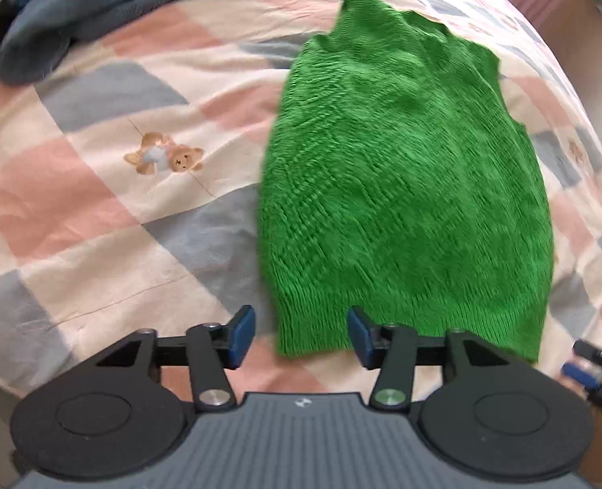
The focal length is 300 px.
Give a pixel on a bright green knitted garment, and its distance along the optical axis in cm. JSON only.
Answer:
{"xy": [404, 192], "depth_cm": 25.9}

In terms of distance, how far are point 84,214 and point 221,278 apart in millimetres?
138

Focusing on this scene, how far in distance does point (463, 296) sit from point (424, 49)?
378 millimetres

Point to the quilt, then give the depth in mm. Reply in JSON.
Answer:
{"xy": [108, 207], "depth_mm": 220}

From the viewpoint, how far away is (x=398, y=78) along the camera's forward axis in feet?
1.096

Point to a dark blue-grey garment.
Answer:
[67,19]

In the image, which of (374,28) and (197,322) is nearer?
(197,322)

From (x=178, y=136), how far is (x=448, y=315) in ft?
1.006

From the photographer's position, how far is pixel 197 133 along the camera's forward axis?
0.863 feet

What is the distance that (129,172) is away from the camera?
233 mm

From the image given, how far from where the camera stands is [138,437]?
1.74 inches

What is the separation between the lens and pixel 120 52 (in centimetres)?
27.3

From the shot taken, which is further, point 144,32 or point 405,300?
point 144,32

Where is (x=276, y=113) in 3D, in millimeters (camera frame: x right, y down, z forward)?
(-26, -134, 288)

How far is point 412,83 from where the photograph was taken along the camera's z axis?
0.339 meters

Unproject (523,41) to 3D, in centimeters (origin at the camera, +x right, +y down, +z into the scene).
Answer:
(69.2, -63.3, 57.1)

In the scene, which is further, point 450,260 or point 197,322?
point 450,260

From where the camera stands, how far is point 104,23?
0.873 ft

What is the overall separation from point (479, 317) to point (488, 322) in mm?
14

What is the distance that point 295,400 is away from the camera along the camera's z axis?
6.1cm
